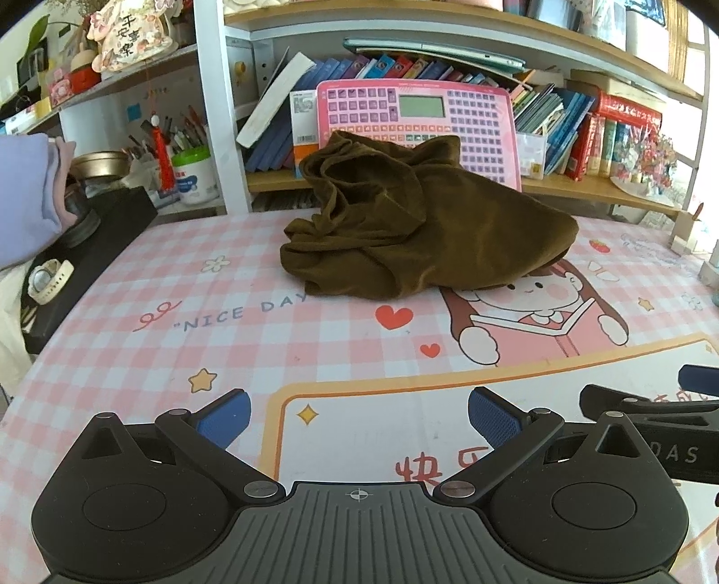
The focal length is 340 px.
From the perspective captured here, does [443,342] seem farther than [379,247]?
No

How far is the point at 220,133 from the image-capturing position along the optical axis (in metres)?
0.427

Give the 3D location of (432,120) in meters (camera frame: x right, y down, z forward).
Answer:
(0.109, -0.287, 0.443)

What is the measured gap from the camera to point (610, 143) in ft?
1.709

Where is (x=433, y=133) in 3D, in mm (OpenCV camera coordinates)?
(111, -266, 448)

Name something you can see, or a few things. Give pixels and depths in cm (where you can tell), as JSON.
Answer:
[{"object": "black box", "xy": [103, 251], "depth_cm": 40.6}, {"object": "pale wristwatch", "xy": [47, 276]}, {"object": "brown garment", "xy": [418, 224], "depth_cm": 33.1}, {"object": "lilac cloth", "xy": [27, 197]}, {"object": "desk", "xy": [135, 341], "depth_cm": 28.9}]

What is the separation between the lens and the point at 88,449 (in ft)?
0.206

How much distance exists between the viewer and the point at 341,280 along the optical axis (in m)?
0.325

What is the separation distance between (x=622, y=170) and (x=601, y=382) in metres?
0.548

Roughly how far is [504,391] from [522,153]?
1.493 feet

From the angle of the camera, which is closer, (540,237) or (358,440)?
(358,440)

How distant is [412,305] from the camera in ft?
1.045

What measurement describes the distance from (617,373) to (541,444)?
0.248 metres

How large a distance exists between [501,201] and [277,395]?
288 millimetres

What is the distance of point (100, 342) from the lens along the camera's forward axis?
0.945ft

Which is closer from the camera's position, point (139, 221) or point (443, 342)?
point (443, 342)

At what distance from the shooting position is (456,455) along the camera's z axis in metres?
0.199

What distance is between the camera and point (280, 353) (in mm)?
275
